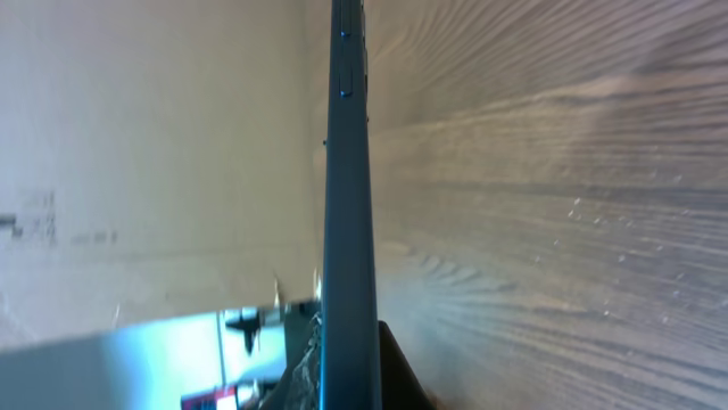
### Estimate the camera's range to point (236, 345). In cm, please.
About 312.3 centimetres from the camera.

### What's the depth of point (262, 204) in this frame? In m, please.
0.900 metres or so.

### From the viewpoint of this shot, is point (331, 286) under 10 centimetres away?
yep

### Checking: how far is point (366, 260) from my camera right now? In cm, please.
That's 7.8 centimetres.

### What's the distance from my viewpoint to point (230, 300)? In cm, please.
The camera is 89.8 centimetres from point (230, 300).

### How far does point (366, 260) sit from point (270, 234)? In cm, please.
~87.3 centimetres

